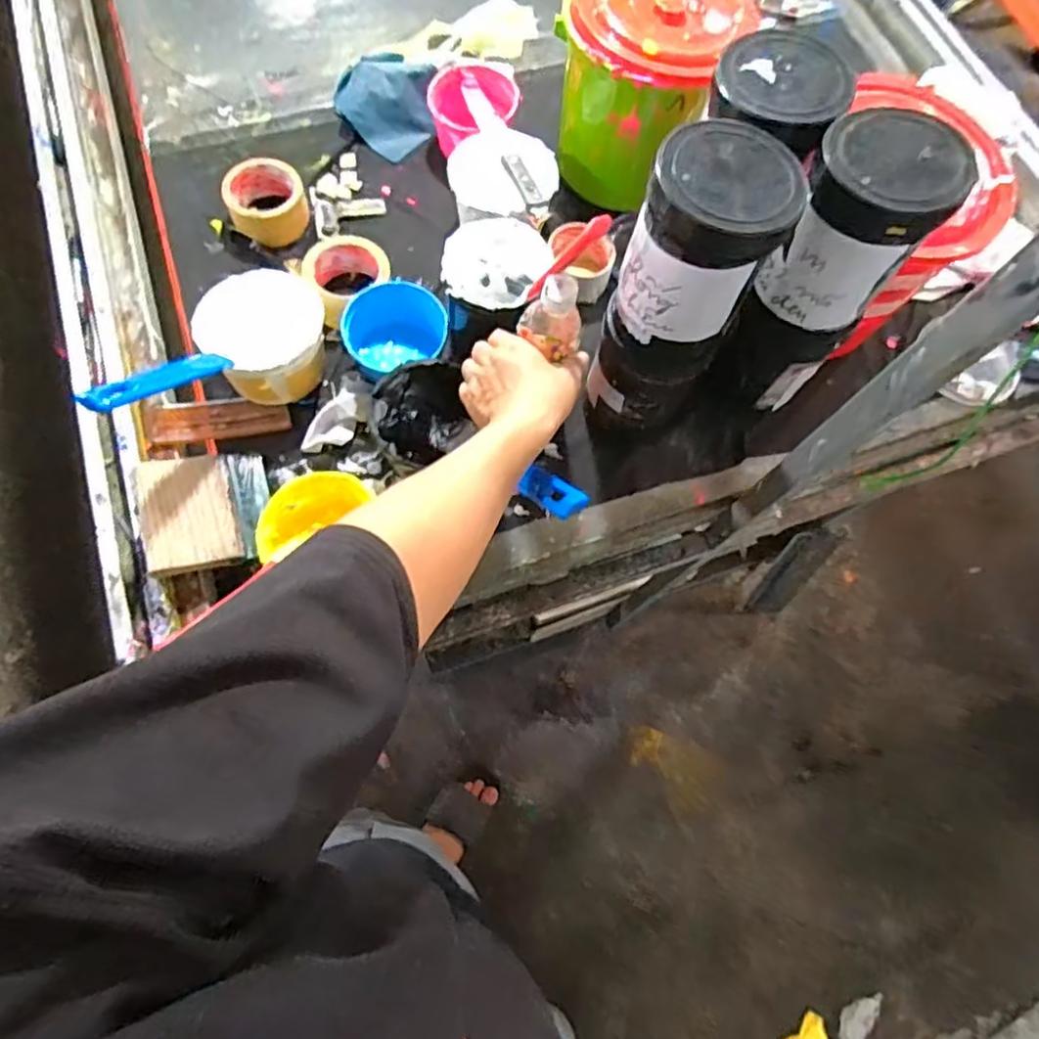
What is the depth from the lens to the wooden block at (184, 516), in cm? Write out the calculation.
Edge pixels: (175, 459), (197, 571)
True size across the line of sight: about 11.7 cm
Size in the image = sqrt((197 - 175)^2 + (571 - 459)^2) = 114 px
Focal length: about 640 px
Distance = focal length * true size / size in the image = 640 * 11.7 / 114 = 65.7 cm
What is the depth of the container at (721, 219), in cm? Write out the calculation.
Edge pixels: (745, 124), (673, 343)
True size across the line of sight: about 18.6 cm
Size in the image = sqrt((745 - 673)^2 + (343 - 124)^2) = 231 px
Distance = focal length * true size / size in the image = 640 * 18.6 / 231 = 51.5 cm
